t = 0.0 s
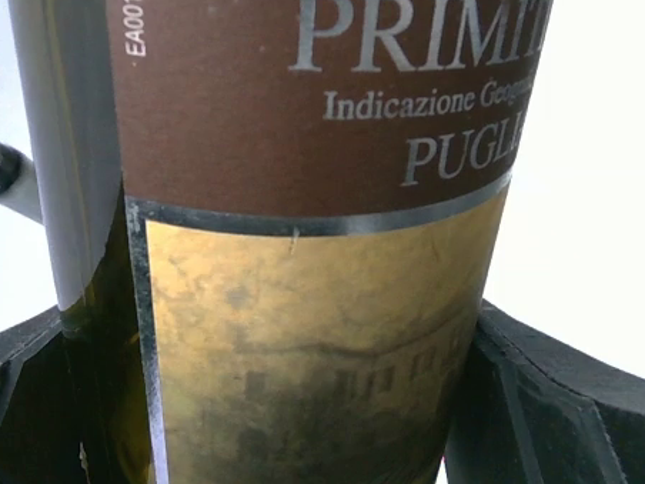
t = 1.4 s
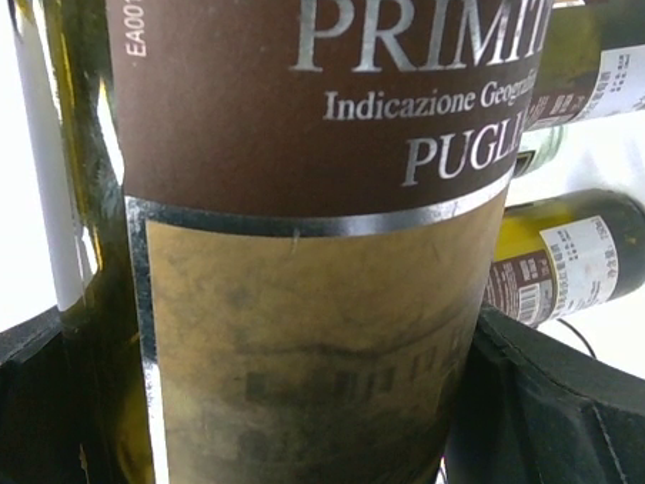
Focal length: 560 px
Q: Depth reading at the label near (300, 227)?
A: 6.4 cm
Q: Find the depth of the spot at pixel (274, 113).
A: 5.8 cm
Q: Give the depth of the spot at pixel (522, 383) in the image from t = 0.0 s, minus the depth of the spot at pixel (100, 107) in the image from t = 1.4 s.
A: 2.1 cm
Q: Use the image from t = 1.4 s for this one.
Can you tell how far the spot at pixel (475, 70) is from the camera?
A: 6.3 cm
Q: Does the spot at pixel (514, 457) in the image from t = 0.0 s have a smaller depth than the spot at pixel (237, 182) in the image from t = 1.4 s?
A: no
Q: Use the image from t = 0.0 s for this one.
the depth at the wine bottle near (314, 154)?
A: 6.1 cm
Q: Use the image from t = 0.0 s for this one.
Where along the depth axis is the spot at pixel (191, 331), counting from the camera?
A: 7.2 cm
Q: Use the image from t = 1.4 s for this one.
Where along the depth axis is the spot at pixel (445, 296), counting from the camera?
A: 7.9 cm
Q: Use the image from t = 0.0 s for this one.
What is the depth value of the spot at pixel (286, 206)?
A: 6.4 cm
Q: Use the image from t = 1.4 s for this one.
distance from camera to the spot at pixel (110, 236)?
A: 7.1 cm
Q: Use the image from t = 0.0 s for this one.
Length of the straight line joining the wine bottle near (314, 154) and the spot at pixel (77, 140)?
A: 3.1 cm
